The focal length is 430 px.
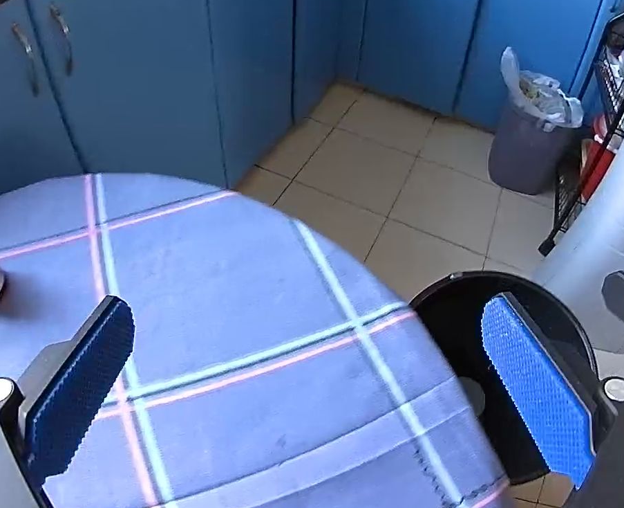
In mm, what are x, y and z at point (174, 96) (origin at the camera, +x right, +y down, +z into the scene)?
(-270, -300, 760)

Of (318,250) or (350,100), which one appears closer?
(318,250)

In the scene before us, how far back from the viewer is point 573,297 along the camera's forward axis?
2.830 feet

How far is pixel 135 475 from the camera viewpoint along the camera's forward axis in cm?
22.9

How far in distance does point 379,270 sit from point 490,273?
0.66m

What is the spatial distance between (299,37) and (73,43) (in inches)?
30.30

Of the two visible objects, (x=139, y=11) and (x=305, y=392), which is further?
(x=139, y=11)

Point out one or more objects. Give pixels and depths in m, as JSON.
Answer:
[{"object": "blue checked cloth", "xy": [240, 363], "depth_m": 0.283}]

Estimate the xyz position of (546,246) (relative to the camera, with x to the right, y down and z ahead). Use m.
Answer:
(0.665, -0.001, 1.083)

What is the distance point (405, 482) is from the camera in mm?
238

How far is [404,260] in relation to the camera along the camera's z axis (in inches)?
42.97

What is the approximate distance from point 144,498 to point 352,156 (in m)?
1.22

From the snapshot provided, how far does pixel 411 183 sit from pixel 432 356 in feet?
3.41

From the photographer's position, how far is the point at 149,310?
30.0 cm

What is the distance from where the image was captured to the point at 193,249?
33.4 centimetres

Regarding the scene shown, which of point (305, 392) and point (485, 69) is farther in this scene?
point (485, 69)

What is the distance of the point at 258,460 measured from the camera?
24.4 centimetres

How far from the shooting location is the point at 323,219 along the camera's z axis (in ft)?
3.81
